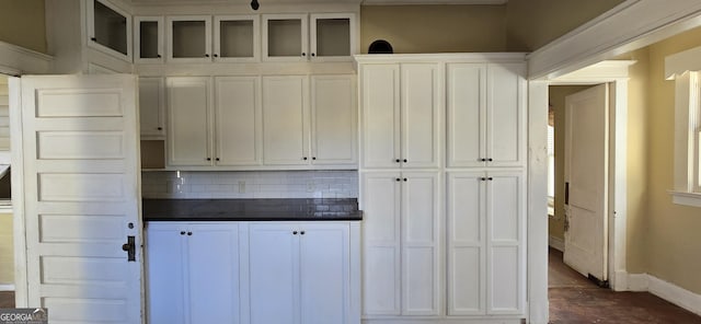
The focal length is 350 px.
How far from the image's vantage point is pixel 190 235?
2588 mm

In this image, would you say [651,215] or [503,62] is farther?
[651,215]

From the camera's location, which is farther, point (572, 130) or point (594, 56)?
point (572, 130)

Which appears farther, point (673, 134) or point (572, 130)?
point (572, 130)

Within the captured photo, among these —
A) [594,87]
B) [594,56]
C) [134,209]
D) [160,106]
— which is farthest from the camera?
[594,87]

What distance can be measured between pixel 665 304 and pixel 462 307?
6.76ft

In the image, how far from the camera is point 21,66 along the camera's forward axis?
2.29 meters

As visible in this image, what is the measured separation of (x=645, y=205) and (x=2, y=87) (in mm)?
6670

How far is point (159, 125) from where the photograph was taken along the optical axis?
3074mm

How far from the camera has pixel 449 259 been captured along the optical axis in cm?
271

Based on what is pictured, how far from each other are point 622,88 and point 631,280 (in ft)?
6.26

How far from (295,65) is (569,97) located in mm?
3196

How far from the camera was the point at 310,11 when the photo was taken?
10.0 ft

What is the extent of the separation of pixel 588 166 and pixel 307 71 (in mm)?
3088

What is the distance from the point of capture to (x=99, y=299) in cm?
247

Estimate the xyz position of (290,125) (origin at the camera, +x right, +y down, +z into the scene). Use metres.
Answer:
(-0.52, -0.32, 3.07)

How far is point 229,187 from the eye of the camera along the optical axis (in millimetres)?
3389

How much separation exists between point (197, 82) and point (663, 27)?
10.2 ft

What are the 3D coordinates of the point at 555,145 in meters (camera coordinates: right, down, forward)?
(2.73, -0.23, 4.66)

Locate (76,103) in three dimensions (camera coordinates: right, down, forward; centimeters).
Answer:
(-183, -39, 235)

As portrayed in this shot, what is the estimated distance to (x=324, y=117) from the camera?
306cm

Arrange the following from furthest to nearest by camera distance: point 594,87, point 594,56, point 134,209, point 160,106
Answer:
point 594,87 > point 160,106 > point 134,209 > point 594,56

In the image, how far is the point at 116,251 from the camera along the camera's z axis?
2438 mm
